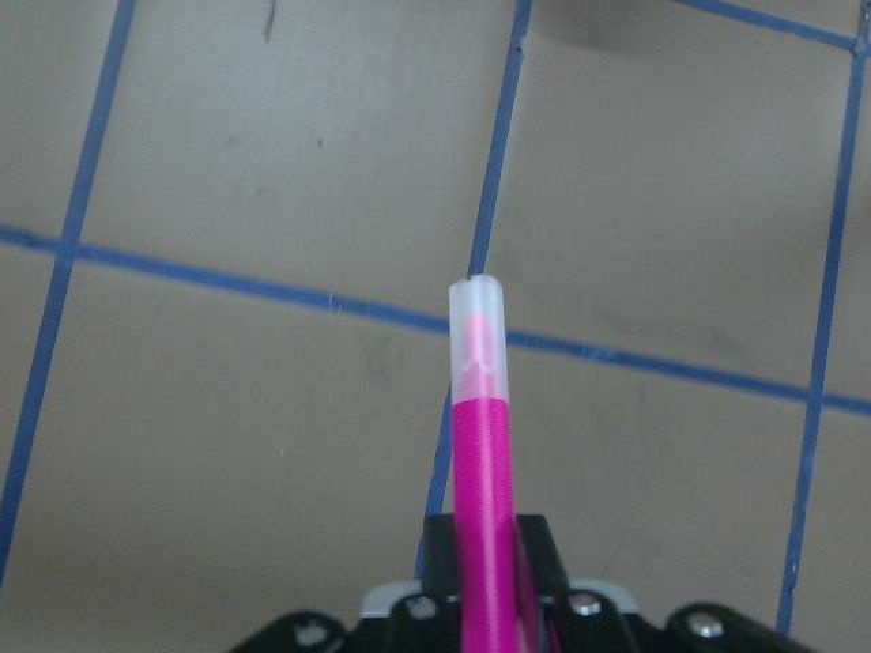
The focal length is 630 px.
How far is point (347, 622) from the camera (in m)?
0.10
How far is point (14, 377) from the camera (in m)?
0.36
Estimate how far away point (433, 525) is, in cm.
14.4
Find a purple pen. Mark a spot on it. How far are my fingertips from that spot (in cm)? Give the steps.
Where the fingertips would meet: pixel (484, 554), depth: about 16.0 cm
Purple pen: pixel (479, 367), depth: about 16.2 cm
Ahead = object depth - fingertip depth = 16.2 - 16.0 = 0.2 cm
Right of the fingertips: about -0.1 cm
Down from the fingertips: about -4.7 cm
Straight-line distance = sqrt(ahead^2 + right^2 + down^2) = sqrt(0.2^2 + (-0.1)^2 + (-4.7)^2) = 4.7 cm
